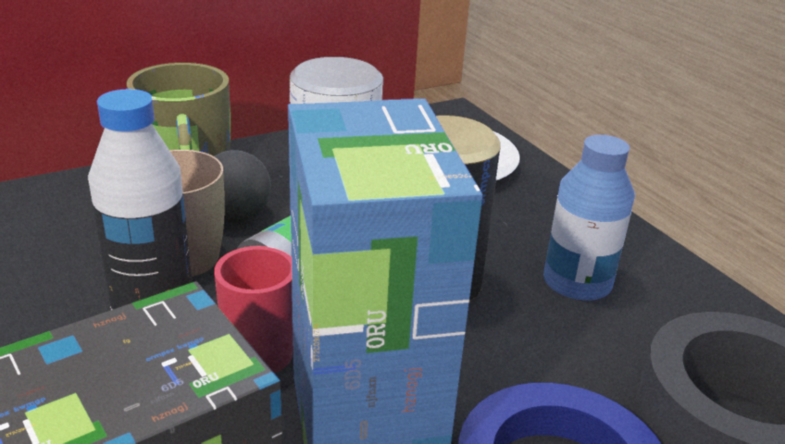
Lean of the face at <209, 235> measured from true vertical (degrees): 6
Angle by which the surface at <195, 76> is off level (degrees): 90
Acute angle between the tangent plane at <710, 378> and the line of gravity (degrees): 0
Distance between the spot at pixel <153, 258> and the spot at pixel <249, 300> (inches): 2.9
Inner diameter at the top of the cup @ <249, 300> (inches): 1.6
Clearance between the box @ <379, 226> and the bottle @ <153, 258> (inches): 3.5
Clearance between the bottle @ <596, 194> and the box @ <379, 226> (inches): 5.6
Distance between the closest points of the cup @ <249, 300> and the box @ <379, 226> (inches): 0.3
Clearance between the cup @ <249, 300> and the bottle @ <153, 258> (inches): 1.3
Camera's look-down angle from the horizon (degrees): 32
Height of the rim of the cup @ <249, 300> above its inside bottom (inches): 2.5
